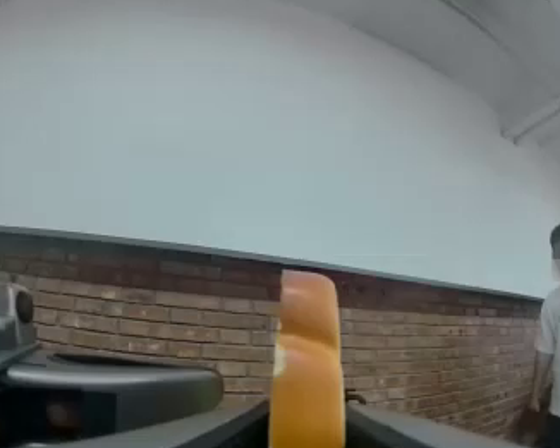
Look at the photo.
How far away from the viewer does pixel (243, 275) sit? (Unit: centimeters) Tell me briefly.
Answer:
The camera sees pixel (243, 275) at a depth of 94.1 centimeters.
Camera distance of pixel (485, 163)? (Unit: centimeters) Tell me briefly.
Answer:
The range from the camera to pixel (485, 163) is 141.8 centimeters.
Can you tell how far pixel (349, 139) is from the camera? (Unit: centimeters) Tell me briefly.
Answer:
The z-distance from the camera to pixel (349, 139) is 113.5 centimeters.
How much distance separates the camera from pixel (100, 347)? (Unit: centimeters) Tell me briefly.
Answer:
Relative to the camera, pixel (100, 347) sits at a depth of 74.0 centimeters.
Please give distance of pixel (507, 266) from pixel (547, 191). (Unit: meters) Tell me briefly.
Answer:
The Euclidean distance from pixel (507, 266) to pixel (547, 191) measures 1.311 meters.
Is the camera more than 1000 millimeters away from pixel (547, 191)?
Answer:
yes
